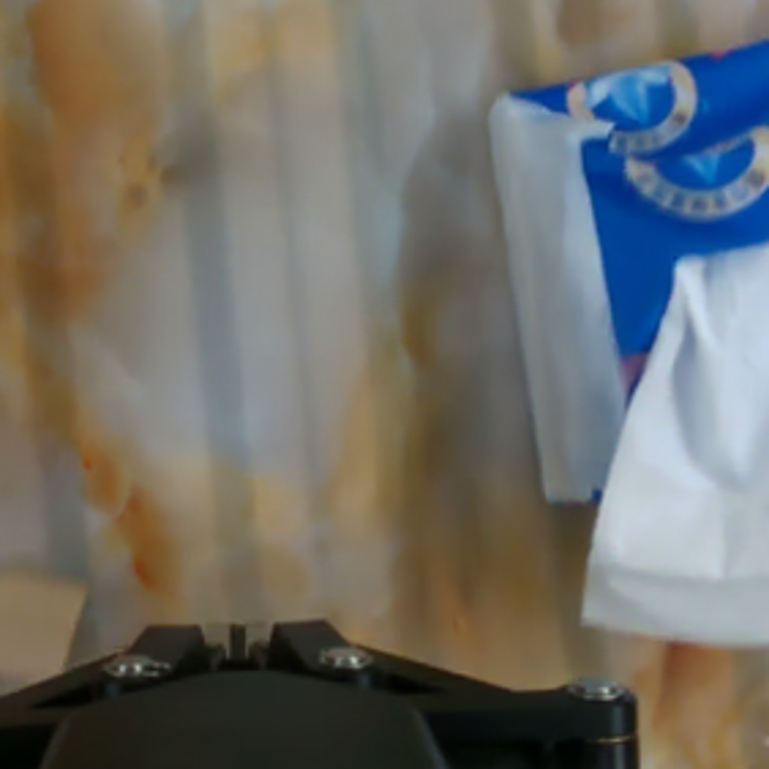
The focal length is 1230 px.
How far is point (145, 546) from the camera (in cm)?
29.0
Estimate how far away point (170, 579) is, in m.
0.290
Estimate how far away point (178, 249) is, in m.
0.293
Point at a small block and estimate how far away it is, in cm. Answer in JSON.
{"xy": [23, 647], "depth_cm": 27.0}
